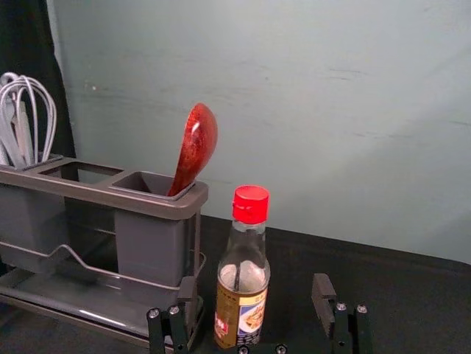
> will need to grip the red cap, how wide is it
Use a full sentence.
The true width of the red cap is 2.8 cm.
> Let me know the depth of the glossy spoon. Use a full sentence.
The range from the camera to the glossy spoon is 22.1 cm.
